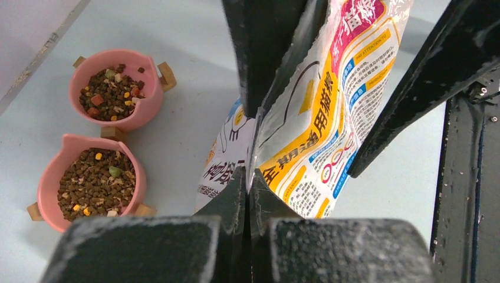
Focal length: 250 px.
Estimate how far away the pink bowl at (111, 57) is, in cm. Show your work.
Actual size ≈ 13.5 cm
Edge pixels: (71, 79), (162, 97)
Size in the image = √((162 - 71)² + (97 - 79)²) = 93 px
Depth = focal length × actual size / size in the image = 250 × 13.5 / 93 = 36.3 cm
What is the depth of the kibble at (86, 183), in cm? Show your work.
Actual size ≈ 10.3 cm
Edge pixels: (59, 187), (135, 177)
Size in the image = √((135 - 59)² + (187 - 177)²) = 77 px
Depth = focal length × actual size / size in the image = 250 × 10.3 / 77 = 33.4 cm
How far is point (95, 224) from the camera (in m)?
0.034
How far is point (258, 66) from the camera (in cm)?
11.9
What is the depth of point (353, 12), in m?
0.199
